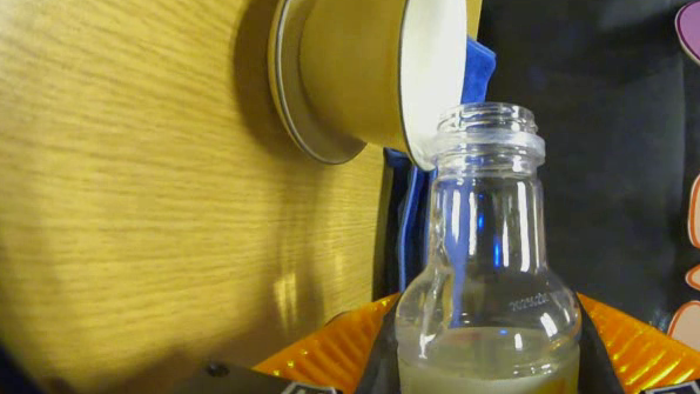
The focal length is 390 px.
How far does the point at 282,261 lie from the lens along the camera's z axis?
0.148 metres

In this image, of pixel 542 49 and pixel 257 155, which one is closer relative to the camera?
pixel 257 155

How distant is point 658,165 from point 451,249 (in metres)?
0.439

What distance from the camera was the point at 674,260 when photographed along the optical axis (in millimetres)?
341

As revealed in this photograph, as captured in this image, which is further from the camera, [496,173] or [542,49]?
[542,49]

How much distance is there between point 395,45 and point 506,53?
0.513 meters

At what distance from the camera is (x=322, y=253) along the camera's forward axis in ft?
0.574

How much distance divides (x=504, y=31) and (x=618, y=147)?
27.9cm

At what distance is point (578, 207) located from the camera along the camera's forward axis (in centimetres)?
42.0

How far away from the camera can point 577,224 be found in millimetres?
420

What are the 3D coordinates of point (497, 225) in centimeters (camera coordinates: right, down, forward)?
(4.2, 1.0, 10.3)

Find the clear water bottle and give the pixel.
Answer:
(489, 369)

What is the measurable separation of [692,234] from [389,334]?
459mm

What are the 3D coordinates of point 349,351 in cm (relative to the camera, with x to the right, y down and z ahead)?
(-0.4, 5.4, 11.0)

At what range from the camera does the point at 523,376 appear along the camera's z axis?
87 mm

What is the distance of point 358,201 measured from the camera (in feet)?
0.666

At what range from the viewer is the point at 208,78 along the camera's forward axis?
0.335 ft

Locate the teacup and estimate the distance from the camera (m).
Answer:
[383,48], 0.089 m

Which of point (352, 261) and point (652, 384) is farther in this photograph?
point (352, 261)
